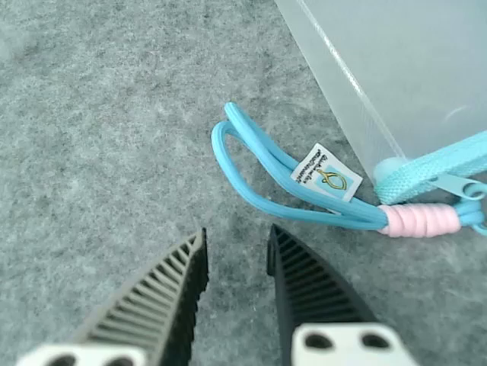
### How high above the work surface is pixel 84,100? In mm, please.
0 mm

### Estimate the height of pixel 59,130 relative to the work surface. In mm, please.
0 mm

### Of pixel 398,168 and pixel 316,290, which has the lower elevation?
pixel 398,168

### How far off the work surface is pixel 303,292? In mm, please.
63 mm

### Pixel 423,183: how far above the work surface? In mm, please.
20 mm

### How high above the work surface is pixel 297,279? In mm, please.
58 mm

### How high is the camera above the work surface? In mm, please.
162 mm

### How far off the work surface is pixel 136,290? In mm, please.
65 mm

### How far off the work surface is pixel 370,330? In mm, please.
78 mm

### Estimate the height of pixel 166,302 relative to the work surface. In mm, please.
69 mm

